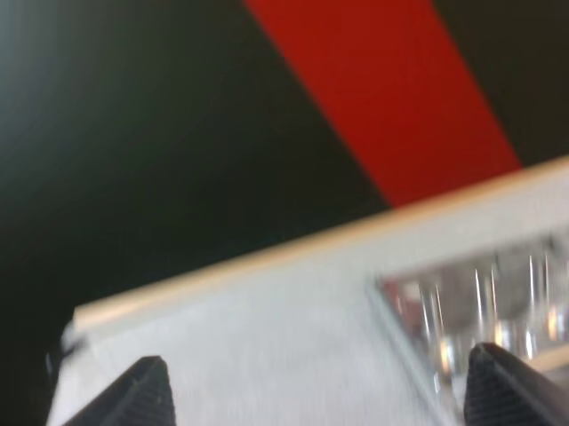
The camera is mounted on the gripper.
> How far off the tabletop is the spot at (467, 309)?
Its height is 54 millimetres.
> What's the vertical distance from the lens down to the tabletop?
The camera is at 396 millimetres.
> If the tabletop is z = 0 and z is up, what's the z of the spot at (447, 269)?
Its height is 55 millimetres.
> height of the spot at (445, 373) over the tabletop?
Its height is 52 millimetres.
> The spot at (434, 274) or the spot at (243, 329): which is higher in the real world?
It's the spot at (434, 274).
